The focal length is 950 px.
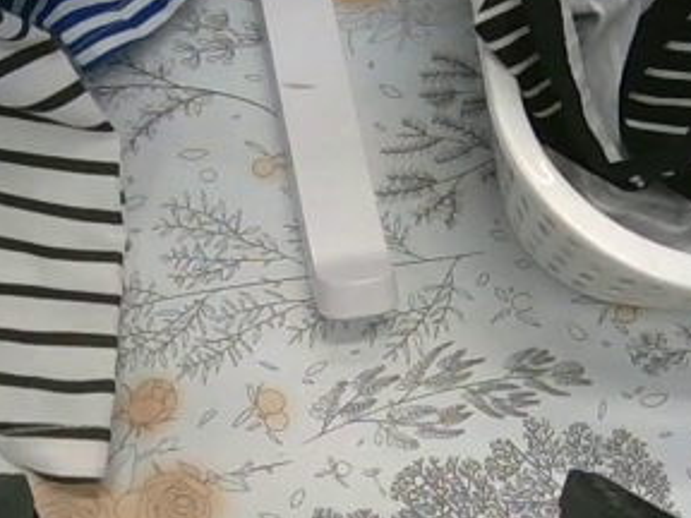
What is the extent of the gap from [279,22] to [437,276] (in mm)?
121

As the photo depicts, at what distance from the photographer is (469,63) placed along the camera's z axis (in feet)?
1.356

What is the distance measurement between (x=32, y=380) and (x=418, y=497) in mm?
147

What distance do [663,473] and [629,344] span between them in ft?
0.169

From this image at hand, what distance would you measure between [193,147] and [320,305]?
0.303ft

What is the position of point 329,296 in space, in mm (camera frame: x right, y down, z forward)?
(-6, 14, 341)

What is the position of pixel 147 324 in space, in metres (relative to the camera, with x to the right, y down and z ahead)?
(-0.076, 0.025, 0.357)

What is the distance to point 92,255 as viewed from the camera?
36.3 centimetres

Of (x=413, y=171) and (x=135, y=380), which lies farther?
(x=413, y=171)

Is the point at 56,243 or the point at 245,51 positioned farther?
the point at 245,51

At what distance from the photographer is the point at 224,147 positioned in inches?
15.33

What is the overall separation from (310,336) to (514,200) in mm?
91

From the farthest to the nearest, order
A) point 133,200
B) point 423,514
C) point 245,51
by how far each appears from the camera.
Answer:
1. point 245,51
2. point 133,200
3. point 423,514

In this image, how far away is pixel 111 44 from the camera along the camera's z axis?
14.96 inches

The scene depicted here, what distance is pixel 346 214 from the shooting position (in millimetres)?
360

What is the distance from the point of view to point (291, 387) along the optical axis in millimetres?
353

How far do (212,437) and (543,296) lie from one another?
0.461 feet

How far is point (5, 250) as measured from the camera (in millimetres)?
360

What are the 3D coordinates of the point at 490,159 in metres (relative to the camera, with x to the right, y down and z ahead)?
(0.059, -0.040, 0.397)

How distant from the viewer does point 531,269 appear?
1.244ft

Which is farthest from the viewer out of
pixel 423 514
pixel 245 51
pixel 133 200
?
pixel 245 51

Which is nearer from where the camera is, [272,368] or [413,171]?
[272,368]

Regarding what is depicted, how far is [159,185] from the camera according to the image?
381 mm
